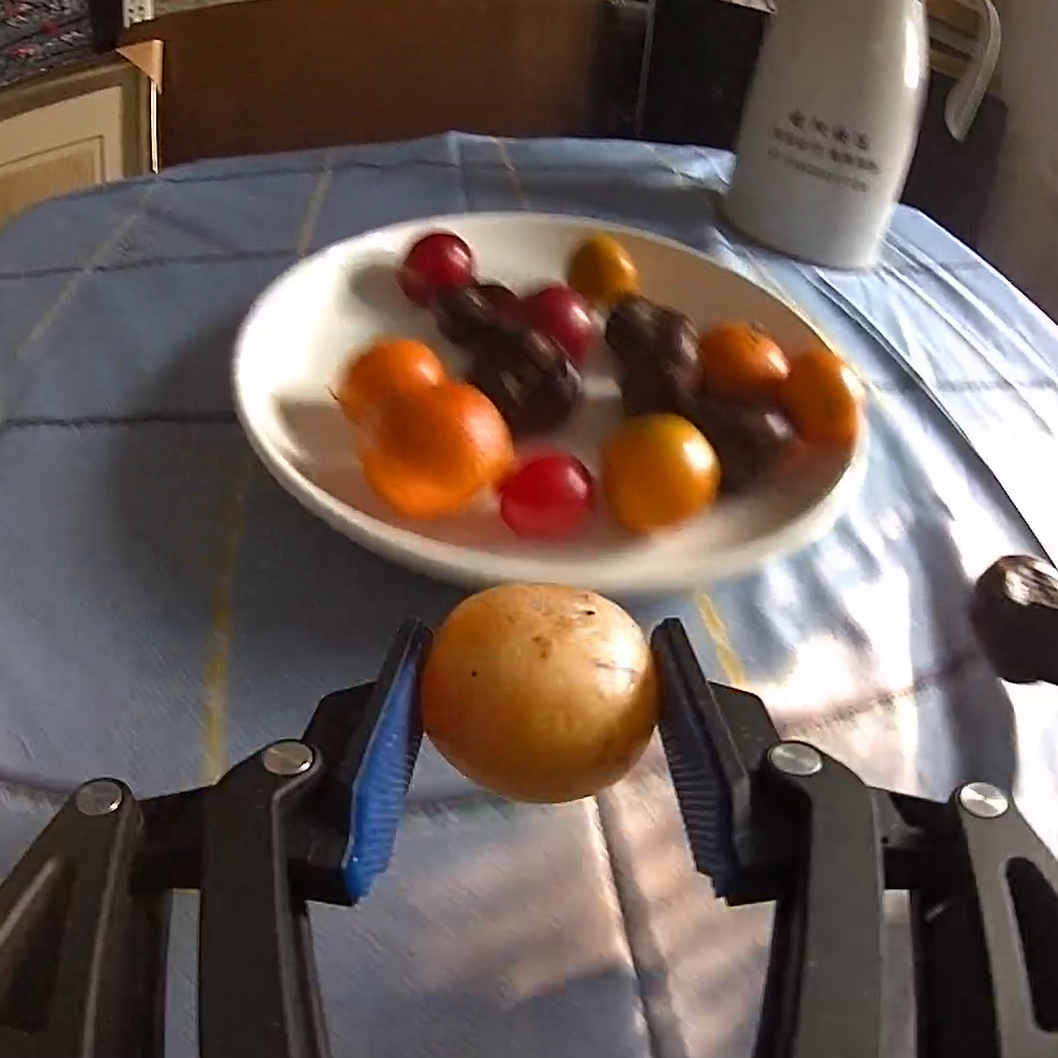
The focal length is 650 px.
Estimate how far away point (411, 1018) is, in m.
0.110
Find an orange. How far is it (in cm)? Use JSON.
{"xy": [662, 467], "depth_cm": 19.5}
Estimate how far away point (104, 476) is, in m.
0.218
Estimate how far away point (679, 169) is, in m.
0.557
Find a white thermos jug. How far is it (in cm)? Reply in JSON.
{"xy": [837, 93], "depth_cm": 36.3}
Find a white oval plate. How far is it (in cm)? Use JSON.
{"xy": [336, 301], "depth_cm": 28.8}
